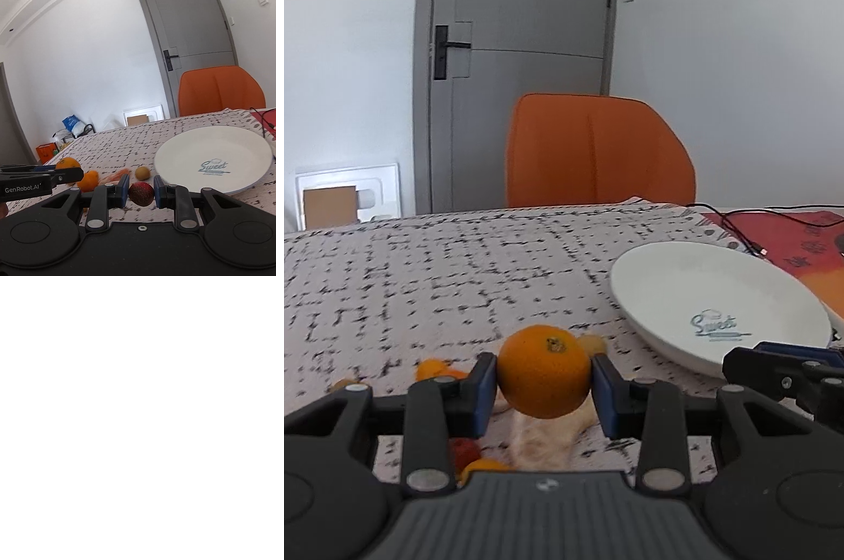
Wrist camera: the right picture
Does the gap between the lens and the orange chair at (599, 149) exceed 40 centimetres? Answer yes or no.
Yes
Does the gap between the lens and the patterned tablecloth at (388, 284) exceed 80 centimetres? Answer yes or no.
No
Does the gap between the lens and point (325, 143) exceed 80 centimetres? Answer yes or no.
Yes
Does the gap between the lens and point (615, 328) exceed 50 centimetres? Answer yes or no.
No
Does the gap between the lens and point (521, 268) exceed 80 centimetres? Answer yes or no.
No
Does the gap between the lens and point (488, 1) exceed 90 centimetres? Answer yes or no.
Yes
